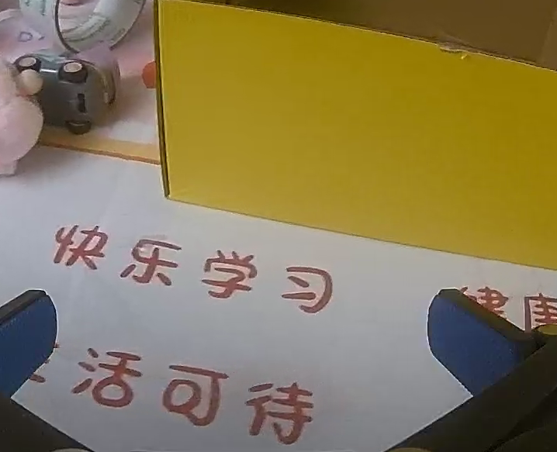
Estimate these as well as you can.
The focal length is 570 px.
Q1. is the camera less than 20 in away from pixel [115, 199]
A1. yes

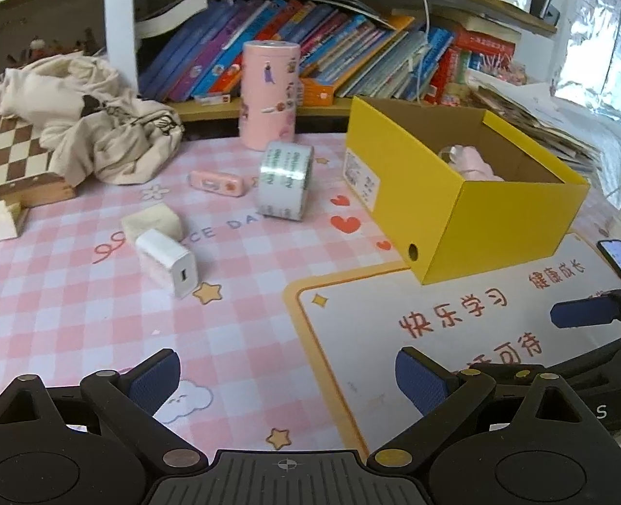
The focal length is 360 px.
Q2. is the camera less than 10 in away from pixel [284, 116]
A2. no

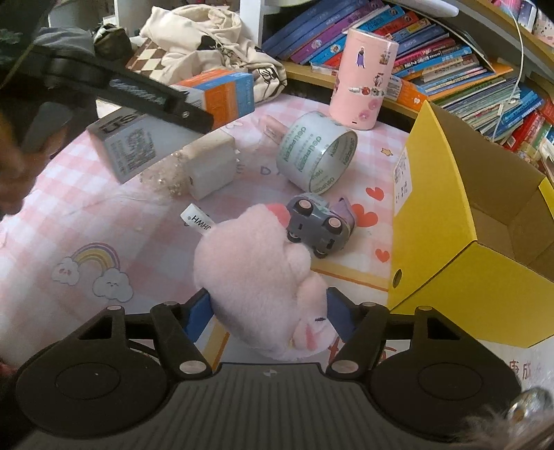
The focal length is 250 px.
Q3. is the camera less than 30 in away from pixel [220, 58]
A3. yes

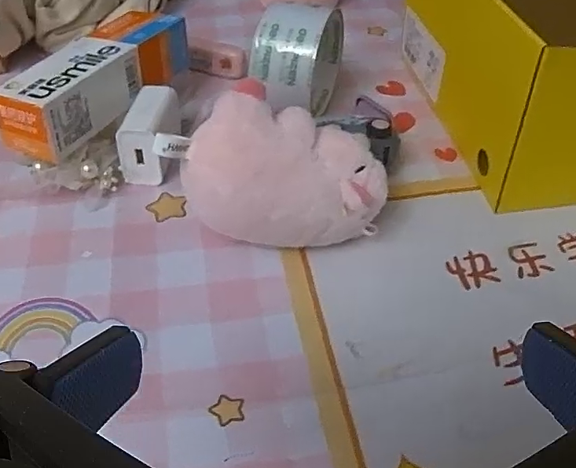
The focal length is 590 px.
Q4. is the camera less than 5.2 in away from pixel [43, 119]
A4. no

